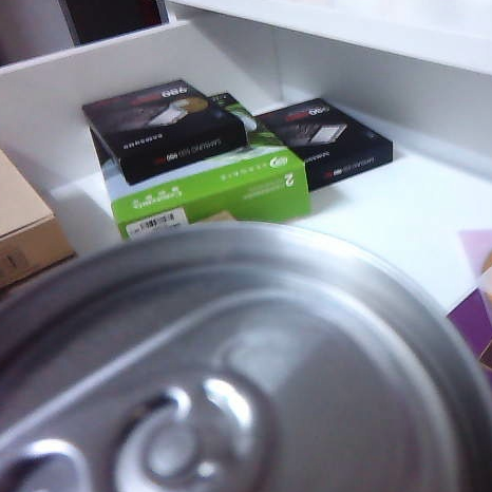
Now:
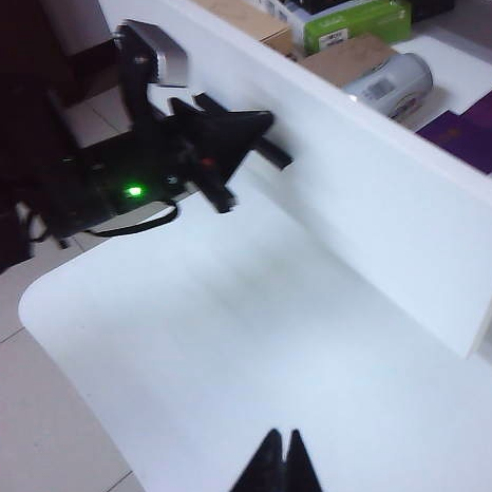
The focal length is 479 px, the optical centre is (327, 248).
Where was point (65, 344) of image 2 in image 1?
out of view
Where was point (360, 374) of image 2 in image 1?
out of view
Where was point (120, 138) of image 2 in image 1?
moved
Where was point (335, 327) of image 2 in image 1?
out of view
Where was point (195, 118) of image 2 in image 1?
out of view
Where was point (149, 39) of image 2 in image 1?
out of view
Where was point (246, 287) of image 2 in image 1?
out of view
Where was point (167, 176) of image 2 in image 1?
moved
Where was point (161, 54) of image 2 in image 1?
out of view
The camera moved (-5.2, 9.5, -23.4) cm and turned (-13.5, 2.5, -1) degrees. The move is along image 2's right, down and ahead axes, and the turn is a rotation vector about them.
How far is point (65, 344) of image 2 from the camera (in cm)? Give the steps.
In image 1: out of view, so can't triangulate
Depth by eye ≈ 57.6 cm
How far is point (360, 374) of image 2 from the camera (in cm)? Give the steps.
In image 1: out of view, so can't triangulate
Depth by eye ≈ 54.6 cm
